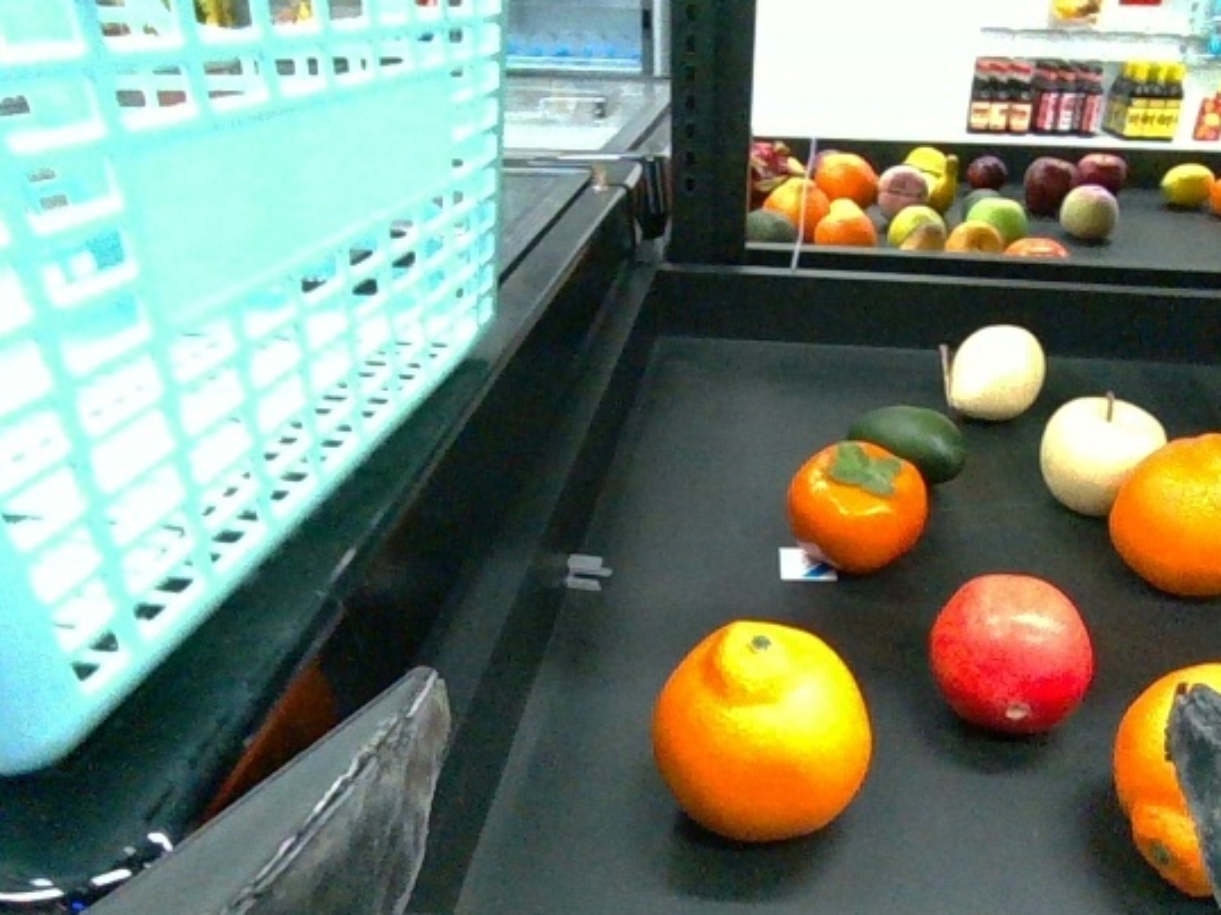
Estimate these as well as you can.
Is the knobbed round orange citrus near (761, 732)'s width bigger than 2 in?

Yes

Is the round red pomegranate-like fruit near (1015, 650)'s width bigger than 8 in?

No

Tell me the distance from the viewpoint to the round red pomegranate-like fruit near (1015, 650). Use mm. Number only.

458

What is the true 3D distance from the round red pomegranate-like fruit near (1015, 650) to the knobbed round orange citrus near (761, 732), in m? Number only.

0.149

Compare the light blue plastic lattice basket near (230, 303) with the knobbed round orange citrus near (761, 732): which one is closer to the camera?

light blue plastic lattice basket

